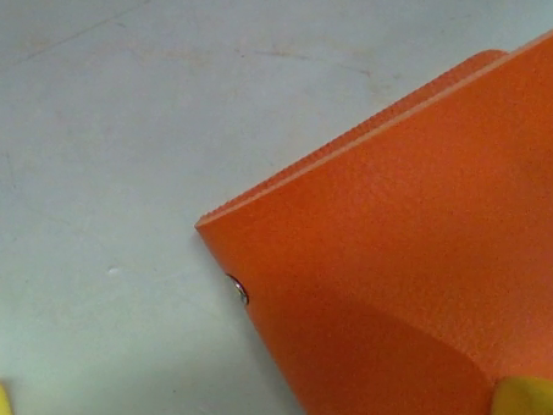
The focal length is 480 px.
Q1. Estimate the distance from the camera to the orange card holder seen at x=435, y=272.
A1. 0.086 m

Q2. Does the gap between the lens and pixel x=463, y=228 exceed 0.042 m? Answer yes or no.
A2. Yes

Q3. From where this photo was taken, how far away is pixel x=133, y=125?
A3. 0.088 m

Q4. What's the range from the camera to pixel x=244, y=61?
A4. 0.091 m

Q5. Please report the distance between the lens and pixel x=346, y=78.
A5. 0.094 m

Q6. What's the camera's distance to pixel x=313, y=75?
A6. 0.093 m

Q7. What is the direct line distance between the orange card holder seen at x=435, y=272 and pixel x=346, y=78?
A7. 0.040 m

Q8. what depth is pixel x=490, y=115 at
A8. 0.085 m

